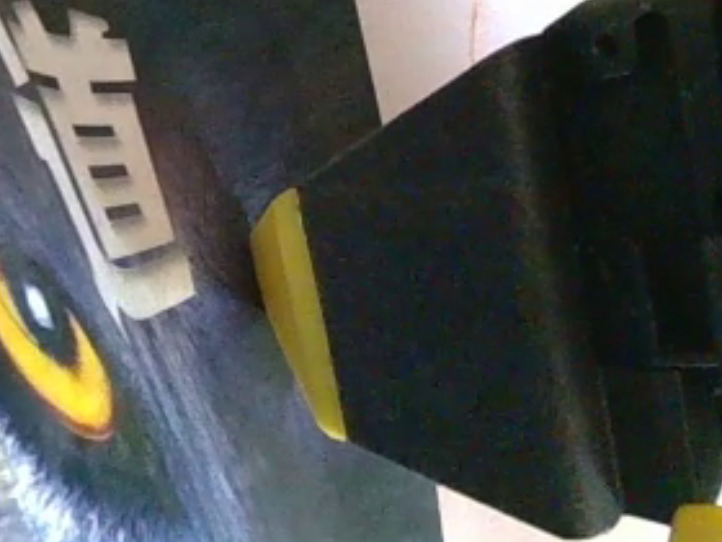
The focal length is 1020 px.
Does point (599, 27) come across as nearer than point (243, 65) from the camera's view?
Yes

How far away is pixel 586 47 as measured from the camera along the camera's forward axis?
4.31 inches

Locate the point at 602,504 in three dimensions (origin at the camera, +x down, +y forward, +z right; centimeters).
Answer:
(2.7, 12.0, 2.8)

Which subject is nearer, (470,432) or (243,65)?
(470,432)

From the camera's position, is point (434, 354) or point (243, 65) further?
point (243, 65)

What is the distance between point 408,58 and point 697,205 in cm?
11.5

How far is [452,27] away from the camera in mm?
221

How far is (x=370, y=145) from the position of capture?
4.86 inches

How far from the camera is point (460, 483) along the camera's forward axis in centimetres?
13.0

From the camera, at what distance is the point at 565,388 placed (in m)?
0.115

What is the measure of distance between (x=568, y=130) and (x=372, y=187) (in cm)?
2.5

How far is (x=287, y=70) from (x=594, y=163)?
0.080 meters

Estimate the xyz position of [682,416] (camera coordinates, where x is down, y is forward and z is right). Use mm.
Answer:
(16, 115, 35)

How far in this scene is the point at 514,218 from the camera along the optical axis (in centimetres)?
11.2

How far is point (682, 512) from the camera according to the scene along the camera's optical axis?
0.307 ft

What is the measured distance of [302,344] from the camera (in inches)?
5.57

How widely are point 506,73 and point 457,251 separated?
0.022 meters

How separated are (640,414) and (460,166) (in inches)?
1.36

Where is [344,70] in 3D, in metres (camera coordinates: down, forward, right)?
(-0.039, 0.196, -0.003)

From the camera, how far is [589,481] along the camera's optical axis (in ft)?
0.388

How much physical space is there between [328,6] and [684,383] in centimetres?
11.0
